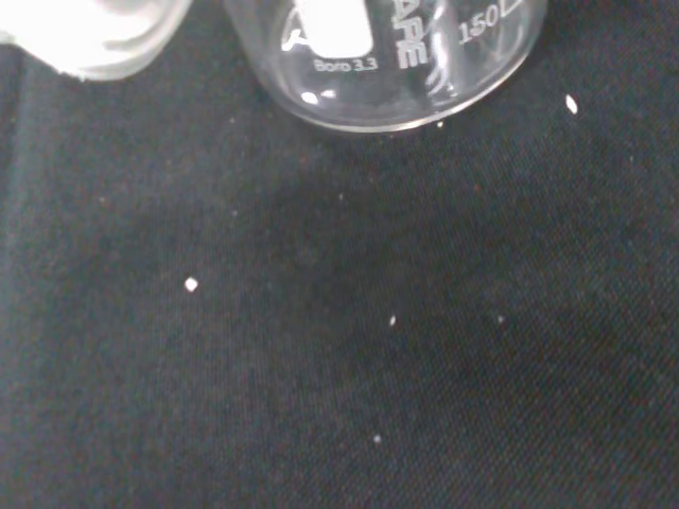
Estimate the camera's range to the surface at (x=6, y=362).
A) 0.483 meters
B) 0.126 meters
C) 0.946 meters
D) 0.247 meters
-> B) 0.126 meters
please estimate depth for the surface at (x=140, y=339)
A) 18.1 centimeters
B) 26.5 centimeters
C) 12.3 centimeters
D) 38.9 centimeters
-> C) 12.3 centimeters
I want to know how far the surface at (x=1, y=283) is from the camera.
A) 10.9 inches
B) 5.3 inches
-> B) 5.3 inches
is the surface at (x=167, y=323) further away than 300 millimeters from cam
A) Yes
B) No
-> B) No
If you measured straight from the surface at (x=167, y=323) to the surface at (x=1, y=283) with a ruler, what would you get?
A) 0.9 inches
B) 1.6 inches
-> B) 1.6 inches
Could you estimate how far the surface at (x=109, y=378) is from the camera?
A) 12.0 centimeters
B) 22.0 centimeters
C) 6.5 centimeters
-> A) 12.0 centimeters
